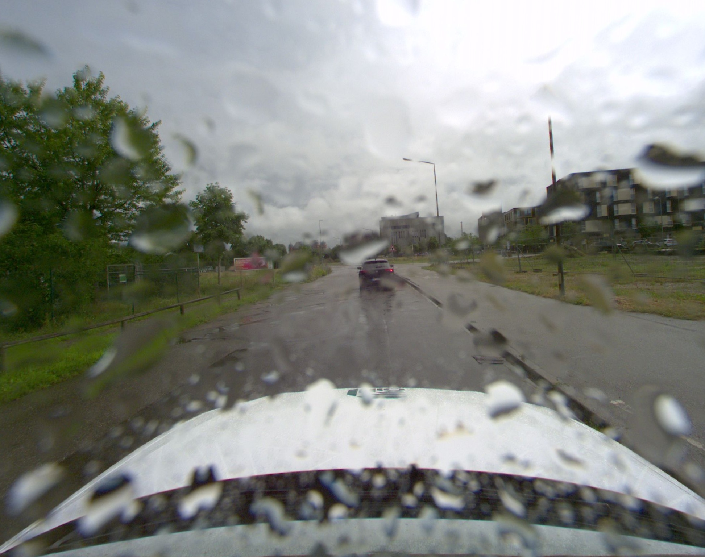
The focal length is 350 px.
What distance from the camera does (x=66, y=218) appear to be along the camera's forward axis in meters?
14.2

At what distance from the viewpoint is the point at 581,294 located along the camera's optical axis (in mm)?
9769

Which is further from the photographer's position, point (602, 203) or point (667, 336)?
point (602, 203)

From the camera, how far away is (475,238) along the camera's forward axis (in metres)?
76.7

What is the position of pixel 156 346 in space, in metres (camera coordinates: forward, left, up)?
(8.95, 4.74, -1.60)

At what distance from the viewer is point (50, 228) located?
13.7 m

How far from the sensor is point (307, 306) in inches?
509

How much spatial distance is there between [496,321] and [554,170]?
527cm

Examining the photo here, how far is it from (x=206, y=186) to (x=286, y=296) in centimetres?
1071

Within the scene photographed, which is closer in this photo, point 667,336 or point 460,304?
point 667,336

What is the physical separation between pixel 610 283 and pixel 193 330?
13703mm

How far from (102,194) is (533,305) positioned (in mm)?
16696

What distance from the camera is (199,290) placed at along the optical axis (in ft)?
59.4

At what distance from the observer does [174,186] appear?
48.1ft

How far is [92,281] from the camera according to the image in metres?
11.0

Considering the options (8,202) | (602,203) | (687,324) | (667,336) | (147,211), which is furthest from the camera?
(602,203)

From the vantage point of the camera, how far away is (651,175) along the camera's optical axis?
6630cm

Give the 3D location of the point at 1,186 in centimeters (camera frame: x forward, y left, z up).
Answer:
(1179, 1126, 297)

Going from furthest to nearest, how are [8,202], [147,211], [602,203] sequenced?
[602,203]
[147,211]
[8,202]

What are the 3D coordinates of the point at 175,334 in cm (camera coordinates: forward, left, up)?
(919, 440, -137)

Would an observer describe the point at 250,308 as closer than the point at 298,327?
No

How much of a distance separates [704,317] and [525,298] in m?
4.35

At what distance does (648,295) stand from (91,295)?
16189 millimetres
